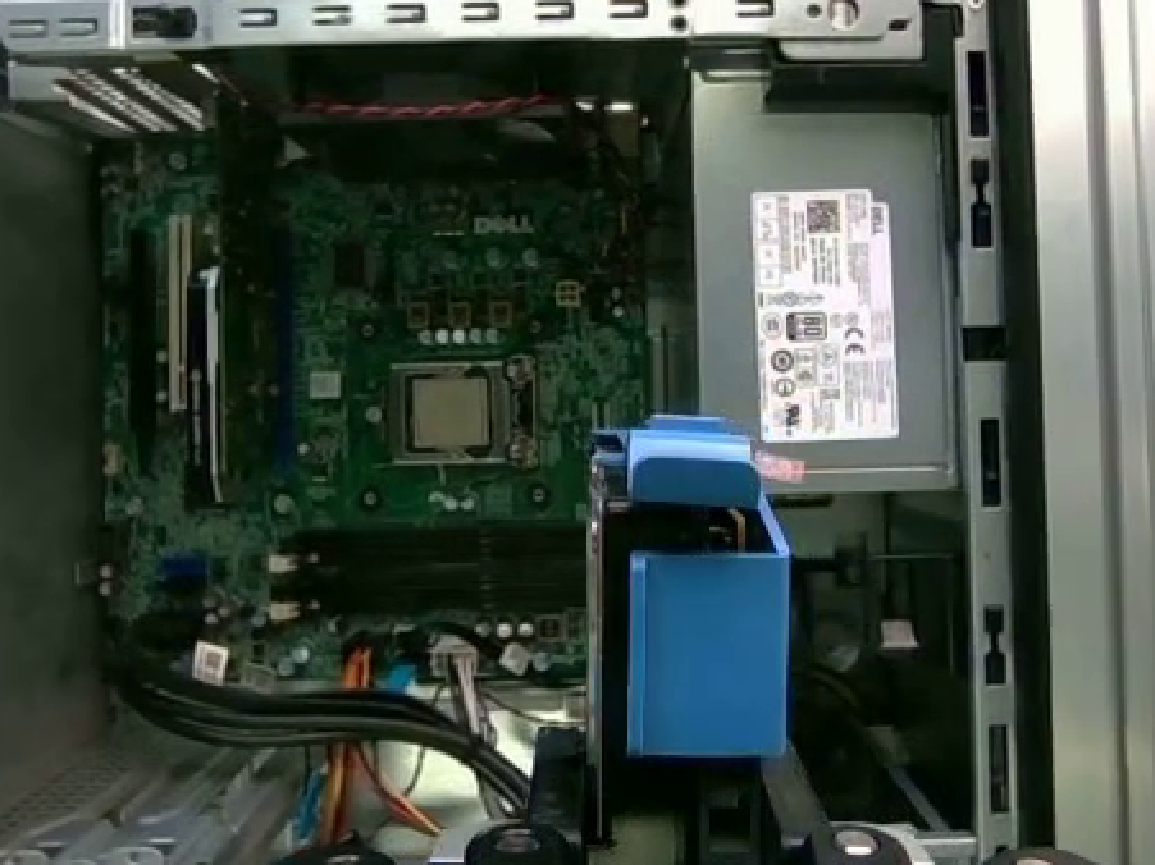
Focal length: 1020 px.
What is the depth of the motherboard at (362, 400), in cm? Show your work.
Real span ≈ 24.1 cm
Edges: (106, 400), (646, 400)
Span in pixels = 646 - 106 = 540 px
Distance from the camera = focal length × real span / span in pixels = 1020 × 24.1 / 540 = 45.5 cm
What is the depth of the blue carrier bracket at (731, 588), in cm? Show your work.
Real span ≈ 1.9 cm
Edges: (628, 588), (787, 588)
Span in pixels = 787 - 628 = 159 px
Distance from the camera = focal length × real span / span in pixels = 1020 × 1.9 / 159 = 12.2 cm
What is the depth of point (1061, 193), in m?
0.472
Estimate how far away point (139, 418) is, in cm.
44.4
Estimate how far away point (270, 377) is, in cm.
42.4
